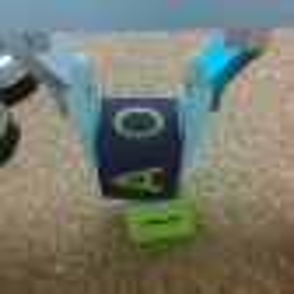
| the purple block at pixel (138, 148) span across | 3.8 centimeters |
